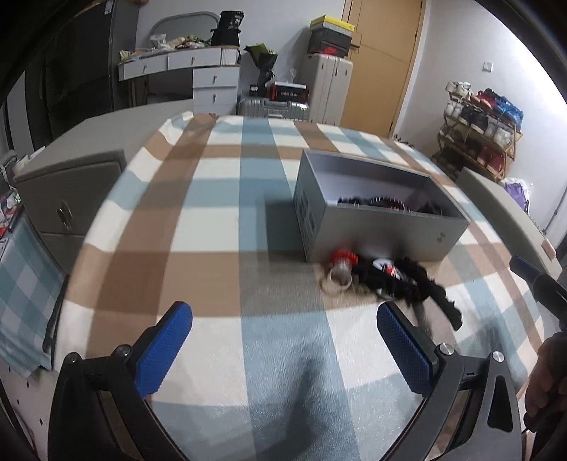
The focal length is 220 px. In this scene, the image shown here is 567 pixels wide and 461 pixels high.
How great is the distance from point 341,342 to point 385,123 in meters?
2.630

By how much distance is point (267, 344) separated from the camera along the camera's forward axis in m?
0.137

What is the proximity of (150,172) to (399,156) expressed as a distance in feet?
1.774

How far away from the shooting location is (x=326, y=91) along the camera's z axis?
1.330m

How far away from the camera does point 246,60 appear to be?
137.1 cm

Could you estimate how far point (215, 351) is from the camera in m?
0.127

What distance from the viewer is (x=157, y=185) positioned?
0.246 metres

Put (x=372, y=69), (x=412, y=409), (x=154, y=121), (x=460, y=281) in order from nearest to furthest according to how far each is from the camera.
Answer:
(x=412, y=409)
(x=460, y=281)
(x=154, y=121)
(x=372, y=69)

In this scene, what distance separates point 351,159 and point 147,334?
237 millimetres

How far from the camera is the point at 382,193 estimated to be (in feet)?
0.844

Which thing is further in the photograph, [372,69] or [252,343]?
[372,69]

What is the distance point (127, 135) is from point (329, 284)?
372 mm

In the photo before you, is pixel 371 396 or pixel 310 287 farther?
pixel 310 287

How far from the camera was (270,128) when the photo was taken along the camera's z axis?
449 mm

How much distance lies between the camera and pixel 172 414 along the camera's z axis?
9.0 cm

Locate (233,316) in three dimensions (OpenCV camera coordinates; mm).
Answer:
(-36, 53, 148)

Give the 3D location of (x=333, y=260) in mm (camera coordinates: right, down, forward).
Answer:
(43, 16, 188)

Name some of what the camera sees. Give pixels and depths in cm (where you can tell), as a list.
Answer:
- grey open box (379, 216): 15.8 cm
- checked tablecloth (212, 198): 23.8 cm
- shoe rack (478, 131)
- wooden door (383, 64)
